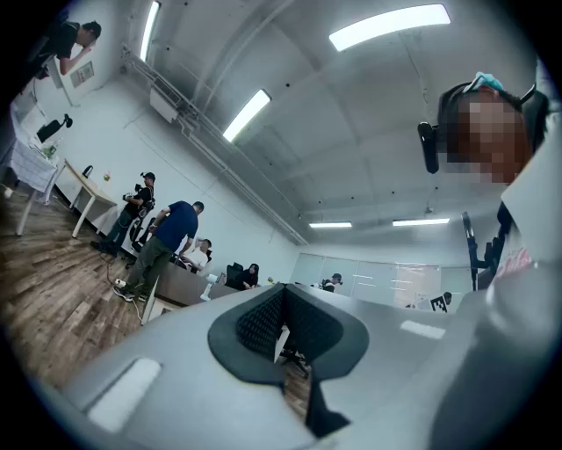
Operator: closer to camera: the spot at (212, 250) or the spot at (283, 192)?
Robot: The spot at (212, 250)
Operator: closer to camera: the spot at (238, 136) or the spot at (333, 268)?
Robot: The spot at (238, 136)
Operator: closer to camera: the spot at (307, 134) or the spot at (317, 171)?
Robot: The spot at (307, 134)
